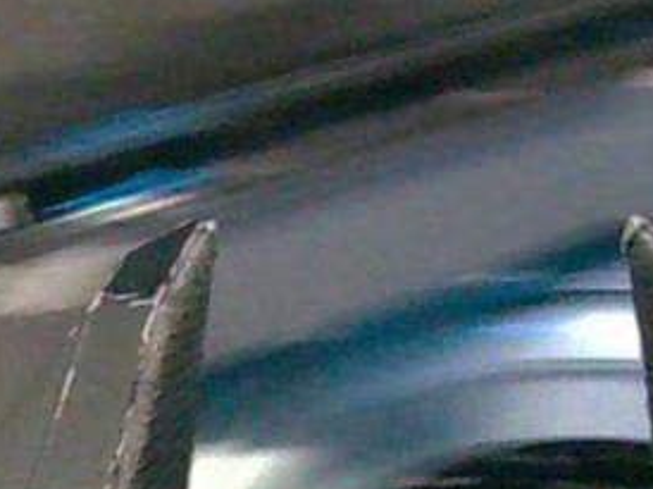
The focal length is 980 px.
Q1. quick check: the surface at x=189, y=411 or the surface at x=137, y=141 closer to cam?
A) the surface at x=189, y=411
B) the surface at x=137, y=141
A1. A

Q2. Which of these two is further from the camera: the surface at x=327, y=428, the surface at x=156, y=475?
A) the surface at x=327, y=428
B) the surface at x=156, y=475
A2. A

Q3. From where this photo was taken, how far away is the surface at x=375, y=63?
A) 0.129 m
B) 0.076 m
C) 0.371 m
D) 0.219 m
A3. C

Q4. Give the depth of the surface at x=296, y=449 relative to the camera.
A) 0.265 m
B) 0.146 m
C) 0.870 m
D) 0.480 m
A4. D

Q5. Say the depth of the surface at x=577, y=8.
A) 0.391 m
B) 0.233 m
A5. A

